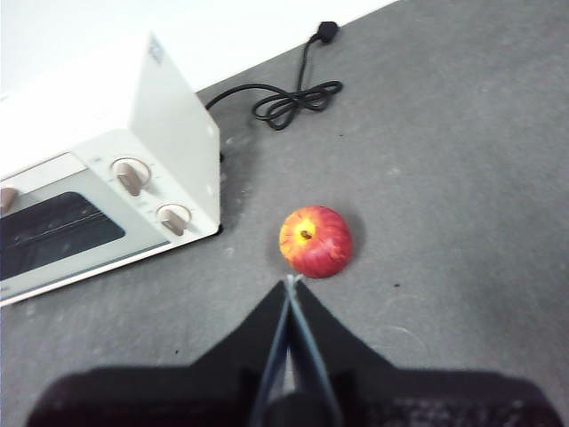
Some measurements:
<question>In the approach direction, what's the distance between the fingertips and the apple seen at (315,241)?</question>
<answer>roughly 239 millimeters</answer>
<question>Relative to the gripper, how far over to the left or right is the apple seen at (315,241)?</question>
<answer>right: 24 millimeters</answer>
